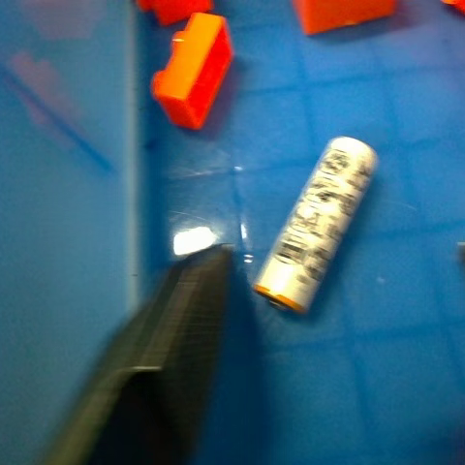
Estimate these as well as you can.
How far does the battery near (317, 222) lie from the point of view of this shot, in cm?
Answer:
~9.7cm
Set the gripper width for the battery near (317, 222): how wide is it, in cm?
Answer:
~1.5cm
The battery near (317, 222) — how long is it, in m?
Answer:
~0.049m
